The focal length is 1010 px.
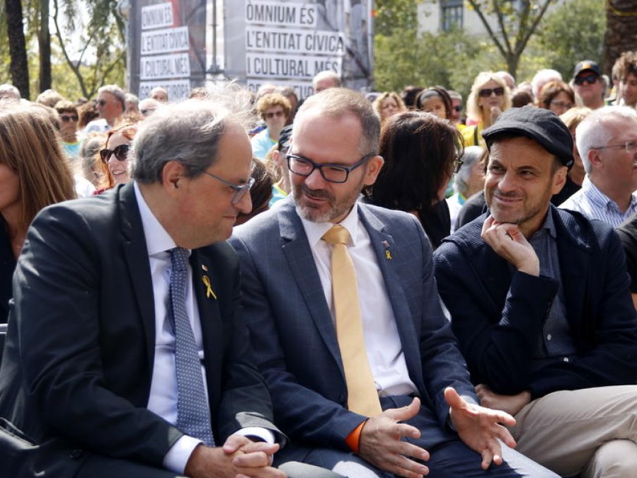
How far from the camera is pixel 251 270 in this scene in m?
3.57

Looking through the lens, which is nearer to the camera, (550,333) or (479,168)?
(550,333)

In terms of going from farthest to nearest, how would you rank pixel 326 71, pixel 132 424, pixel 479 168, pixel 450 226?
1. pixel 326 71
2. pixel 479 168
3. pixel 450 226
4. pixel 132 424

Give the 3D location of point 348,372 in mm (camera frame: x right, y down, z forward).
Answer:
(105, 467, 3518)

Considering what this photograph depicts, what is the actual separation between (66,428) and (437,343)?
1480mm

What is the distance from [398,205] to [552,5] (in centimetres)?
5456

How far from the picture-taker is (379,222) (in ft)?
12.6

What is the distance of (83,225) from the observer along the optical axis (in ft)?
9.82

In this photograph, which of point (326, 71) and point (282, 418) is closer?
point (282, 418)

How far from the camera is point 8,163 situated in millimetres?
4233

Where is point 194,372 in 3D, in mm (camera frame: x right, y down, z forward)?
(-382, 413, 3123)

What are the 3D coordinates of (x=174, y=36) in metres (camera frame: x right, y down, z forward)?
(-1.96, -2.75, 13.73)

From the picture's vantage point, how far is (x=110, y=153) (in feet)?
18.7

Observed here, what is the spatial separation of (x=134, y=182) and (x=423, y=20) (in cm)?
7121

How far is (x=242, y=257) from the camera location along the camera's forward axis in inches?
141

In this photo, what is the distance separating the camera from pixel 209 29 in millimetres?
13365

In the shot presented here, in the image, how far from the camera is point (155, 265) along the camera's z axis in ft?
10.3

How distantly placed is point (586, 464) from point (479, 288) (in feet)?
2.50

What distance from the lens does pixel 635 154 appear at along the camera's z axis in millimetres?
5313

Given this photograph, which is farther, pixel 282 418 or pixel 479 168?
pixel 479 168

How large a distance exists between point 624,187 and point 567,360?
1814 millimetres

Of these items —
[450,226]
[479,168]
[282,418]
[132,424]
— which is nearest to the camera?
[132,424]

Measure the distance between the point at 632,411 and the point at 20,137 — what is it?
266 cm
